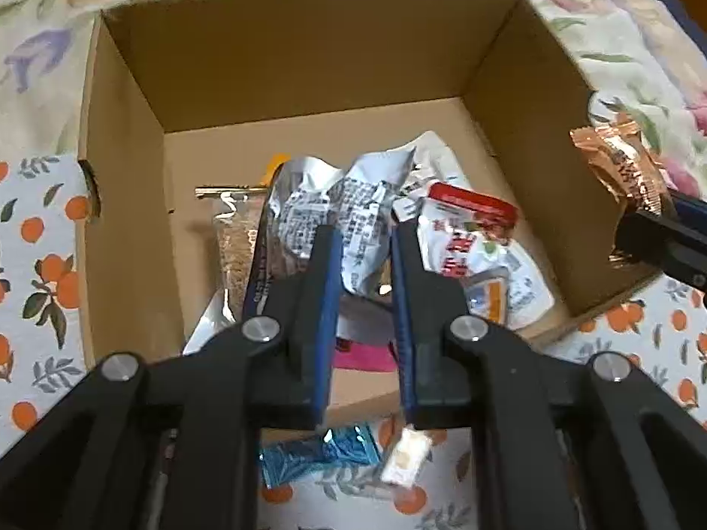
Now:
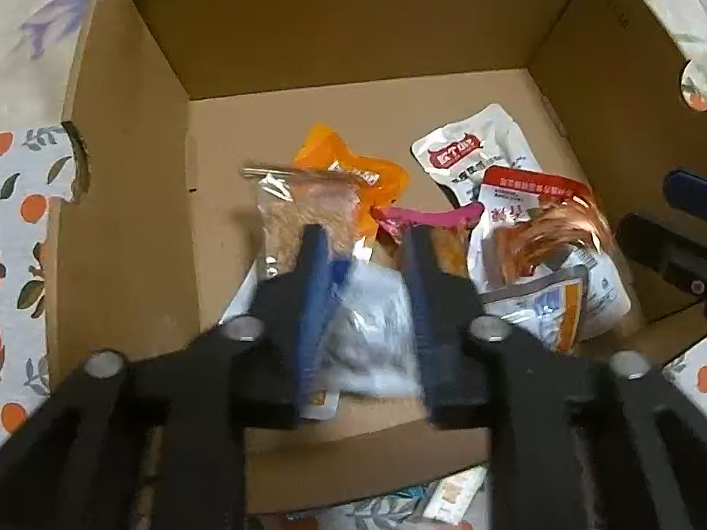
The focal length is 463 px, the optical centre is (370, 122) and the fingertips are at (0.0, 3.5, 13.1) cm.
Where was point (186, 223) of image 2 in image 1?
[168, 239]
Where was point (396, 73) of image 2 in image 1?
[345, 105]
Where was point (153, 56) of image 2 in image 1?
[137, 99]
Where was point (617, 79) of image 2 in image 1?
[535, 107]
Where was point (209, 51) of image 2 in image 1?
[183, 93]
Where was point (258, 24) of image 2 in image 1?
[226, 69]
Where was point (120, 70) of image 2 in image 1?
[115, 114]
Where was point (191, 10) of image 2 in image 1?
[170, 58]
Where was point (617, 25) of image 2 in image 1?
[536, 60]
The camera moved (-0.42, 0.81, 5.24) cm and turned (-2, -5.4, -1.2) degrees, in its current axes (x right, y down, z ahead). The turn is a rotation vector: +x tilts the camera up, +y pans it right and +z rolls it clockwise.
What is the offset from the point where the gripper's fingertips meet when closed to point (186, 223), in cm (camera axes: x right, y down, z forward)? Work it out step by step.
Same point in image 1: (168, 239)
Lens distortion: too large to triangulate
Depth by eye ≈ 24.5 cm
Right of the camera ≈ -10.5 cm
Down from the camera ≈ 5.7 cm
Offset = (right, down, depth) - fingertips = (-10.5, 5.7, 24.5) - (0.0, 3.5, 13.1) = (-10.5, 2.2, 11.4) cm
Between the fingers? no
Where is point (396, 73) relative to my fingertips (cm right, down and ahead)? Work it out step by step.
Same point in image 1: (345, 105)
Lens distortion: small
Corrected for the turn = (345, 105) rotated by (2, 5.4, 1.2) degrees = (389, 89)
Disparity in y = 89 - 73 = 16 px
Pixels from centre = 89 - 122 = -33 px
Depth = (focal length × move down - pixels from centre × move ahead) / disparity = (463 × 0.81 - (-33) × 5.24) / 16 = (375.03 - (-172.92)) / 16 = 547.95 / 16 = 34.2 cm
Right of the camera = (x - centre x) × depth / focal length = (396 - 370) × 34.2 / 463 = 1.9 cm
Down from the camera = (y - centre y) × depth / focal length = (73 - 122) × 34.2 / 463 = -3.6 cm
Offset = (right, down, depth) - fingertips = (1.9, -3.6, 34.2) - (0.0, 3.5, 13.1) = (1.9, -7.1, 21.1) cm
Between the fingers? no
